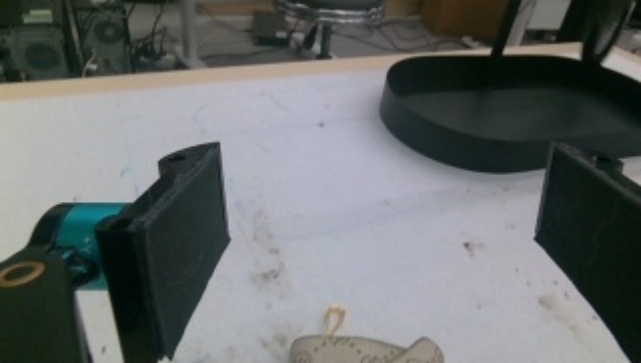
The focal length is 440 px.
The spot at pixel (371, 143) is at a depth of 34.3 centimetres.
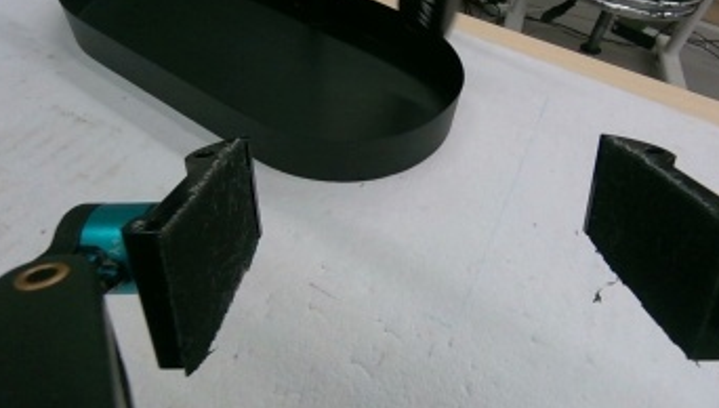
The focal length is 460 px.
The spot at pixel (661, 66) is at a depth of 154.9 centimetres.
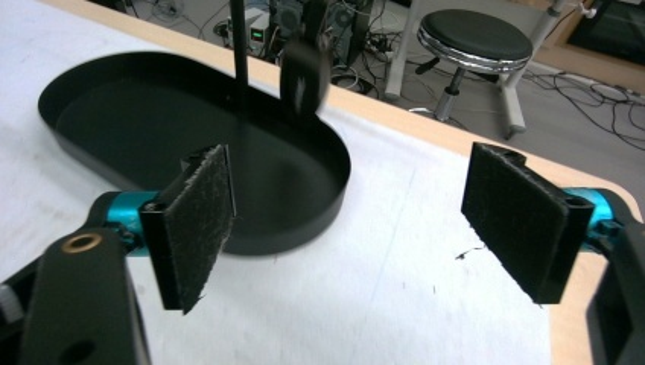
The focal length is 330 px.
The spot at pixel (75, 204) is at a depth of 25.3 centimetres.
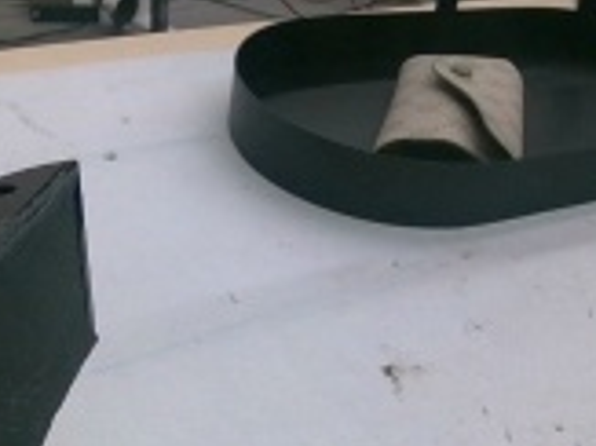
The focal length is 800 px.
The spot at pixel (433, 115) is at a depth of 34.3 centimetres.
